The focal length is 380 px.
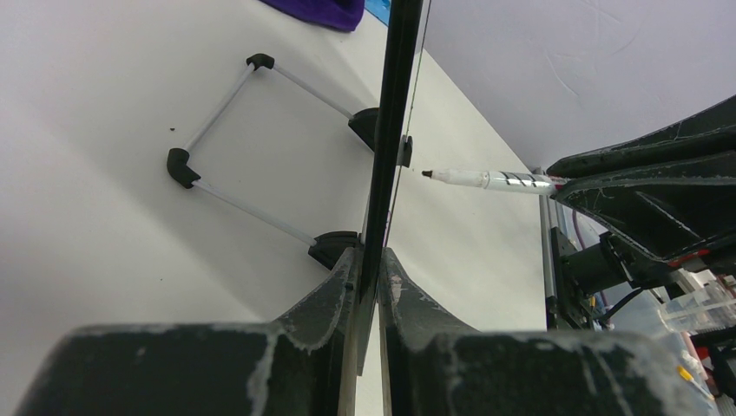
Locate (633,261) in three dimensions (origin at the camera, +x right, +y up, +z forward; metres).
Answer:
(0.339, -0.068, 0.486)

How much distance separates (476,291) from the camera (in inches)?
14.70

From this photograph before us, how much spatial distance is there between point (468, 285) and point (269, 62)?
0.278m

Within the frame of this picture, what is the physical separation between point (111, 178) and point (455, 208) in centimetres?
33.5

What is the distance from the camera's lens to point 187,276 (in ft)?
0.629

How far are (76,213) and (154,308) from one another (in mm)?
57

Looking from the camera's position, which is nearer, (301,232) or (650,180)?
(650,180)

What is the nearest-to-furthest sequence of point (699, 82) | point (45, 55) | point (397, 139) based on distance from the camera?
point (397, 139), point (45, 55), point (699, 82)

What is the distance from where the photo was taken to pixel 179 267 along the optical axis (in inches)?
7.54

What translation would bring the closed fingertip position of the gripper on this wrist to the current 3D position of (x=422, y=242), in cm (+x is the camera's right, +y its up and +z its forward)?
(4.7, -1.3, 20.5)

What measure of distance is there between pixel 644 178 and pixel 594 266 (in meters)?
0.394

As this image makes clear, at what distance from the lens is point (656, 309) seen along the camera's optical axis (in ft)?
2.829

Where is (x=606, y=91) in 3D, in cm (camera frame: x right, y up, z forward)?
(42.3, 21.5, 67.7)

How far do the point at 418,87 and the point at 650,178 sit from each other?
40.8 centimetres

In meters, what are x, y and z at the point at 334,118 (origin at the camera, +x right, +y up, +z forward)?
(-0.038, 0.087, 0.357)

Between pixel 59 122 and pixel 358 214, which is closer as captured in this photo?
pixel 59 122

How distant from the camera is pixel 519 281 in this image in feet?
1.488

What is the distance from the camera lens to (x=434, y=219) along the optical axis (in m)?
0.390

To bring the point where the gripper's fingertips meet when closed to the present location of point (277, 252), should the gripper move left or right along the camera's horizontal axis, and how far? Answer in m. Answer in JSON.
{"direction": "left", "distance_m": 0.059}

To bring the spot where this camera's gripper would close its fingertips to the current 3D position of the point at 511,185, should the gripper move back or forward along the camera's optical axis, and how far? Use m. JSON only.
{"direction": "forward", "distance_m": 0.041}

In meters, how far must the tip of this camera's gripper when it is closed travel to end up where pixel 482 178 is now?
0.078

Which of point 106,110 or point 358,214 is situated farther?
point 358,214

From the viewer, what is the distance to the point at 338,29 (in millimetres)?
461

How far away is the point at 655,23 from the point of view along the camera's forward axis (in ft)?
1.985

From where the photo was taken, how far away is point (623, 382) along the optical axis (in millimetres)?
31

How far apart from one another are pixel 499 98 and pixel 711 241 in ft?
1.964

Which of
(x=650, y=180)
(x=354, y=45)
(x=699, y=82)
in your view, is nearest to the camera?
(x=650, y=180)
